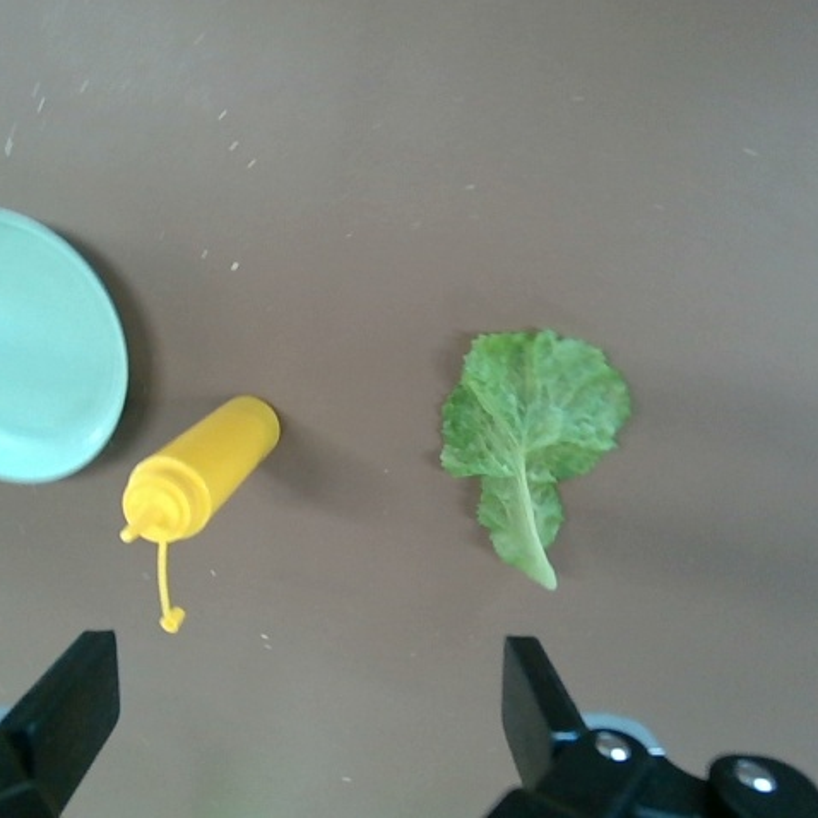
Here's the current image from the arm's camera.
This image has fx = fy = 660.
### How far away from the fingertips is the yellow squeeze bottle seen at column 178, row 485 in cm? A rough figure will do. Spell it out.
twenty centimetres

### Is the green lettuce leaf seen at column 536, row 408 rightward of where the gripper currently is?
yes

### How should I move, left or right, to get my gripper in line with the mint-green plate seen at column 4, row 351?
left

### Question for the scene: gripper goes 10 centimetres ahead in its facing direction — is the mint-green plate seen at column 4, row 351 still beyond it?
yes

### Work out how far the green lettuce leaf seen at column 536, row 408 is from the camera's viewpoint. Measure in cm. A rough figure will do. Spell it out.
forty-three centimetres

